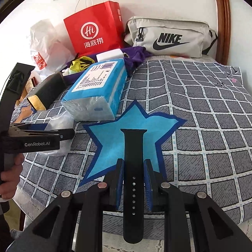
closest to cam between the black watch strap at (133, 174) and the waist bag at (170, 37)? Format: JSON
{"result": "black watch strap"}
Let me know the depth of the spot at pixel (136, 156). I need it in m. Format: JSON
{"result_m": 0.119}
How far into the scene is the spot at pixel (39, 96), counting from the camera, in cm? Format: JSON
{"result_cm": 25.9}
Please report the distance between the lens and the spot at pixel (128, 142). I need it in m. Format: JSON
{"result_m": 0.131}
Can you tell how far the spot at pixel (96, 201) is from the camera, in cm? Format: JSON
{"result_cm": 5.8}
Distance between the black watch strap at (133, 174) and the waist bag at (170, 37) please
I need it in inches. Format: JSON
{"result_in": 18.3}
